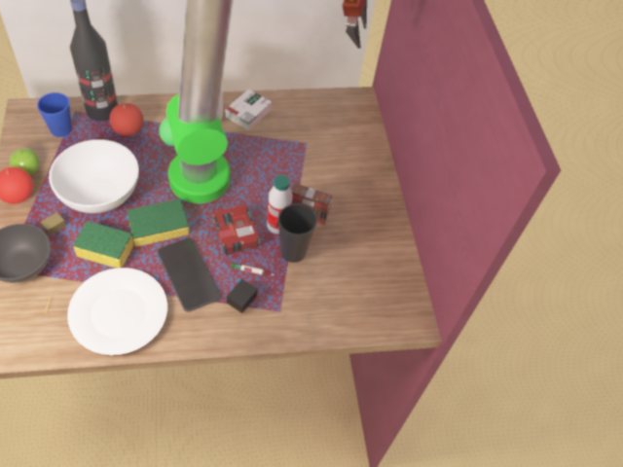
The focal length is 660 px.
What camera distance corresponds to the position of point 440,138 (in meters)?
1.212

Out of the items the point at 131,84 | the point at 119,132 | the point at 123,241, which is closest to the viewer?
the point at 123,241

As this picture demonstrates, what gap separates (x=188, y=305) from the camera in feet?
4.086

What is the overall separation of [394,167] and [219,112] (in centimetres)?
42.0

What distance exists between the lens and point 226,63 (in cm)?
176.0

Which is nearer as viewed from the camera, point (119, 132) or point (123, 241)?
point (123, 241)

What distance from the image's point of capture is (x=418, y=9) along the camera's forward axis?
1.293 meters

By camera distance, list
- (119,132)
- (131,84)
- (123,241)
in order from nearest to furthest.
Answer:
(123,241) → (119,132) → (131,84)

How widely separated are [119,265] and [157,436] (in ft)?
2.767

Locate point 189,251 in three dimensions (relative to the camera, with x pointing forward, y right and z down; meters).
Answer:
(1.316, -0.245, 0.036)

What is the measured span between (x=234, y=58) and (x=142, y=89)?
0.270 m

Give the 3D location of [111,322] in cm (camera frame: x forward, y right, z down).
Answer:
(121.5, -37.2, 16.6)

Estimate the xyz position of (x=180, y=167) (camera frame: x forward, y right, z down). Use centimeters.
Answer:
(140.3, -28.0, -14.0)

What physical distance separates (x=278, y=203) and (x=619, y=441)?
4.695 ft

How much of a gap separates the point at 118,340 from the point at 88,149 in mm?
441

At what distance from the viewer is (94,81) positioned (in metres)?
1.408

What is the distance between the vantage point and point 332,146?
1.526m

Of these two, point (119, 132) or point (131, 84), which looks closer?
point (119, 132)

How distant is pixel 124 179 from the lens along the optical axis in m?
1.398

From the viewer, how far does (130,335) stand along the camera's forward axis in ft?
3.944

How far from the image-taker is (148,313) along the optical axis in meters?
1.230

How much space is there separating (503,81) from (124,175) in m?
0.813
